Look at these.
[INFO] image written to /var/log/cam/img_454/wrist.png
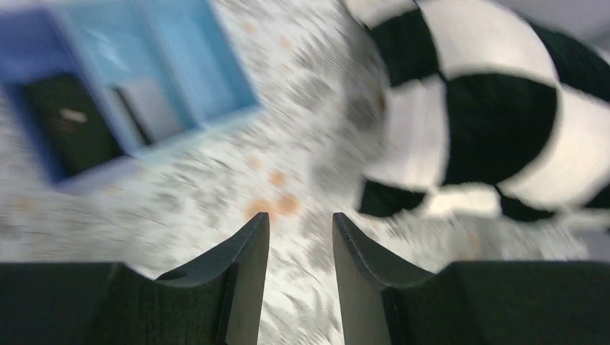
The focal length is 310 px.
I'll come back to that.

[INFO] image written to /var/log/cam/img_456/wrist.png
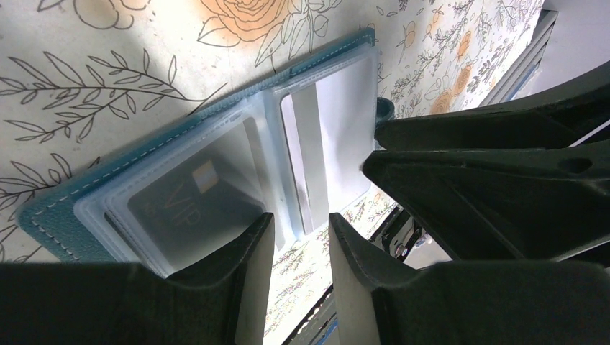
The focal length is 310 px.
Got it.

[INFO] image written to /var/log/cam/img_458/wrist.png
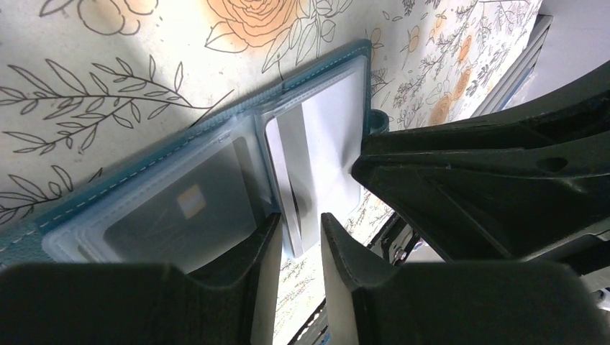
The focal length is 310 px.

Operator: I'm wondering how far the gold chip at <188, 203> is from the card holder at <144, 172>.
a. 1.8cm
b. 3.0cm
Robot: a.
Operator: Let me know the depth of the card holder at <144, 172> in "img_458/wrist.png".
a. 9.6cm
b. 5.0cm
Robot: a.
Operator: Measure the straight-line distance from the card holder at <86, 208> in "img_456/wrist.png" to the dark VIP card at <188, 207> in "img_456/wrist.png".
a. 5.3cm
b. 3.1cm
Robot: b.
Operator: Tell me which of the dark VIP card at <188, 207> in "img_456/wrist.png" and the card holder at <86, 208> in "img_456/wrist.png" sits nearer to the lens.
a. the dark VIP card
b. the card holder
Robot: b.
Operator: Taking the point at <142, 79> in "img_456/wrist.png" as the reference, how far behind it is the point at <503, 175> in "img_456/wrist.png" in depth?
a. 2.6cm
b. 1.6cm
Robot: a.
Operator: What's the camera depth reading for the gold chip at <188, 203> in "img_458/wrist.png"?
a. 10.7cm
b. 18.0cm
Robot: a.
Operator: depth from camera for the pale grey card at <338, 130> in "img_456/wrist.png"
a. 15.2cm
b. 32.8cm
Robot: a.
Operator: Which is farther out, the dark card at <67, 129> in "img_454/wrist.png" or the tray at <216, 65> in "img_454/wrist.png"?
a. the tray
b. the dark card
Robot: a.
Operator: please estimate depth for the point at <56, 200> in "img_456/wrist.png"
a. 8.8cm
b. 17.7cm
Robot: a.
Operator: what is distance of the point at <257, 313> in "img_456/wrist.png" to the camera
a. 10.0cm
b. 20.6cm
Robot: a.
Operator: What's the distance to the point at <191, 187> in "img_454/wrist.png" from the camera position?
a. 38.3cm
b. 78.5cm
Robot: a.
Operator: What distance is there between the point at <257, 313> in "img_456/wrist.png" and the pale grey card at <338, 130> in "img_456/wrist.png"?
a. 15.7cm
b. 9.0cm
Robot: b.
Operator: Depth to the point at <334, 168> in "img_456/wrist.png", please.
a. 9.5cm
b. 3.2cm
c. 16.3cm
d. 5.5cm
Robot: c.
